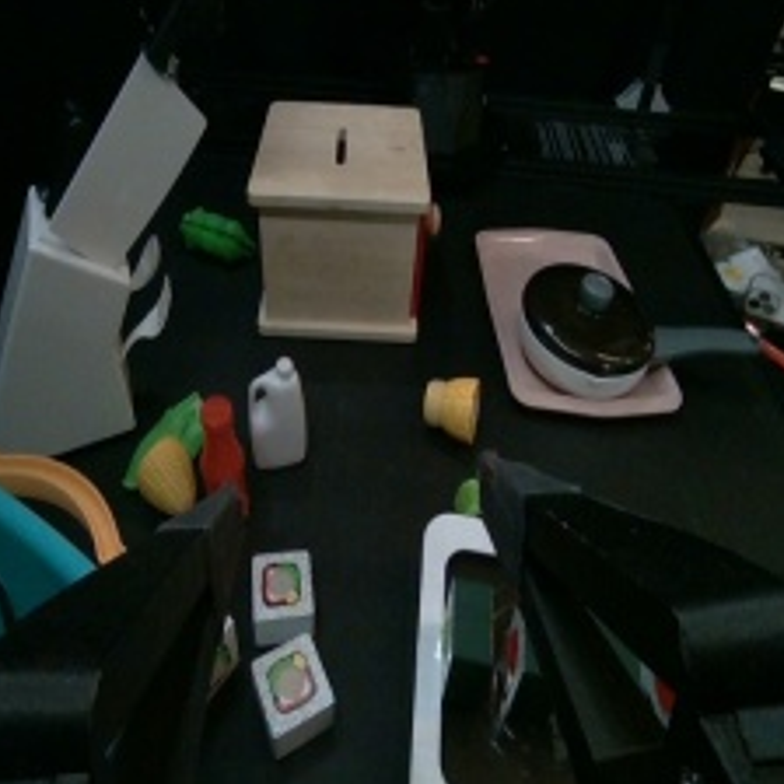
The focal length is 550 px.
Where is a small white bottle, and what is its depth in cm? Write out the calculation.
Position in the image: (278, 407)
Edge pixels: (250, 413), (302, 413)
Apparent size = 302 - 250 = 52 px
Actual size ~ 3.6 cm
Distance = focal length * actual size / apparent size = 550 * 3.6 / 52 = 38.1 cm
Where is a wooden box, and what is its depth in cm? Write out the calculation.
Position in the image: (337, 194)
Edge pixels: (262, 217), (419, 225)
Apparent size = sqrt((419 - 262)**2 + (225 - 217)**2) = 157 px
Actual size ~ 12.7 cm
Distance = focal length * actual size / apparent size = 550 * 12.7 / 157 = 44.5 cm
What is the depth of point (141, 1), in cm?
76.8
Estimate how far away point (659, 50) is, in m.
0.78
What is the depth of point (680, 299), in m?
0.56
